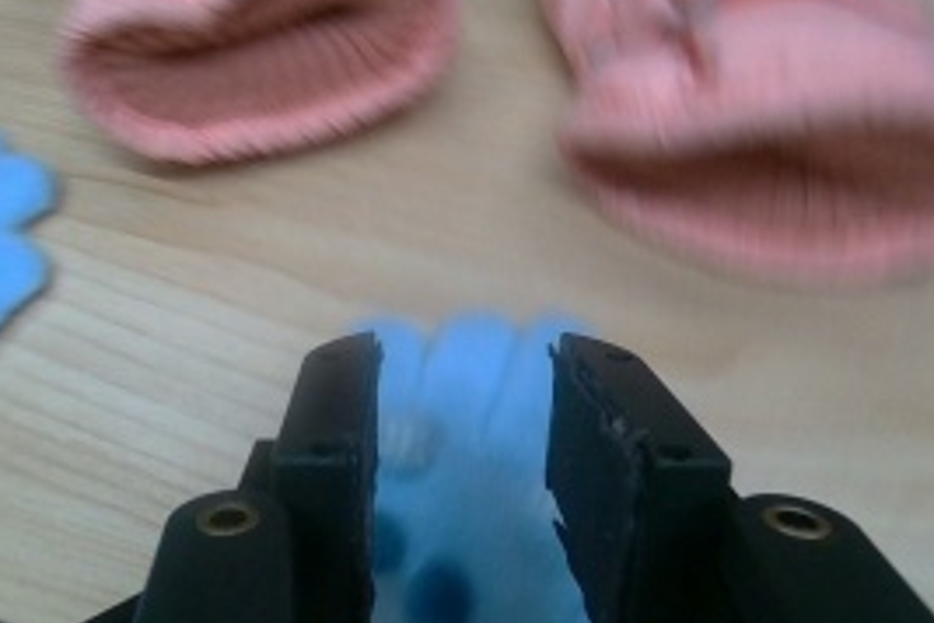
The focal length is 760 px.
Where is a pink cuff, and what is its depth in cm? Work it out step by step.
Position in the image: (246, 50)
Edge pixels: (64, 56), (449, 56)
Size in pixels = 449 − 64 = 385 px
Physical size ≈ 9.5 cm
Distance from the camera = focal length × physical size / size in pixels = 760 × 9.5 / 385 = 18.8 cm
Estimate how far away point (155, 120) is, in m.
0.188
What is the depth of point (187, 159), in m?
0.192
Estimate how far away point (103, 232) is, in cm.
19.1
